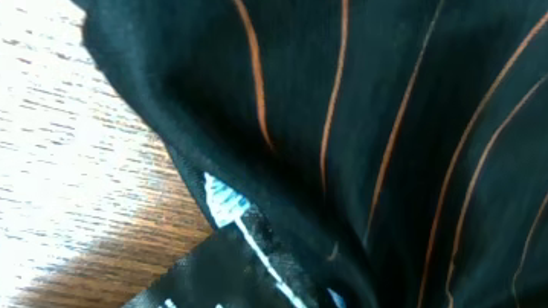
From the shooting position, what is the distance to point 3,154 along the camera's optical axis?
0.080 m

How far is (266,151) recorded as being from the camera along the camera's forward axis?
0.083 m

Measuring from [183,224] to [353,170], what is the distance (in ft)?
0.099

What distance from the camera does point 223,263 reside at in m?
0.088

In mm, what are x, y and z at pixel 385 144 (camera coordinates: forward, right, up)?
(85, 20, 2)

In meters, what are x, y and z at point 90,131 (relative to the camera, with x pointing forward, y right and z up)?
(0.079, -0.027, 0.003)

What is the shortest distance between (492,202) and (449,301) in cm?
2.3

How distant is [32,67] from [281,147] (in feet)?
0.123

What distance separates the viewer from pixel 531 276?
0.097 metres

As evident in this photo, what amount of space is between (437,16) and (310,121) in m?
0.026

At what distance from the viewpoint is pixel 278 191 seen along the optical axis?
0.084 meters

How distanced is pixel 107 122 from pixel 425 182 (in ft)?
0.178

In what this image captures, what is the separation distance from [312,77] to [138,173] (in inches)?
1.23

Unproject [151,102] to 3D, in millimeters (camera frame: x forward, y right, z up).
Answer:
(77, -18, 7)

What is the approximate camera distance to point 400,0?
0.247 feet

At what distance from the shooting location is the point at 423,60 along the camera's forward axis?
0.262ft

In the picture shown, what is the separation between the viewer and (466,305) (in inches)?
3.86

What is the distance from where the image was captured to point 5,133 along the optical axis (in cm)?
7.9
